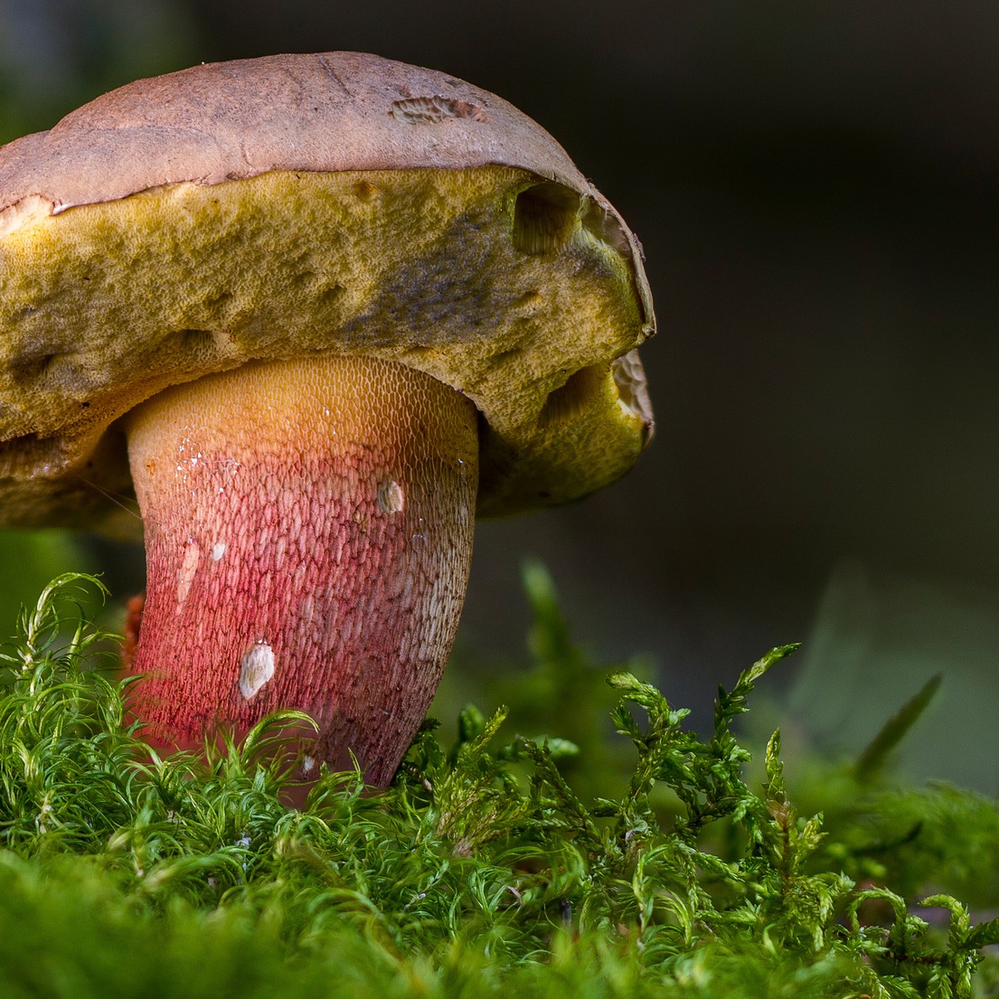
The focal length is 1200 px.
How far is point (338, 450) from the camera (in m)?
0.129
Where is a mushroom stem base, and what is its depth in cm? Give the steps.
Location: (301, 555)
Edges: (298, 777), (336, 358)
Size in pixels = √((336 − 298)² + (777 − 358)²) = 421 px
Physical size ≈ 4.5 cm
Distance = focal length × physical size ÷ size in pixels = 1200 × 4.5 ÷ 421 = 12.8 cm
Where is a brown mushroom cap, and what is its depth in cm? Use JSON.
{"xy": [232, 288], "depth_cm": 11.2}
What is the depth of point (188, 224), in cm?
10.2
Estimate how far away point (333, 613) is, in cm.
12.6
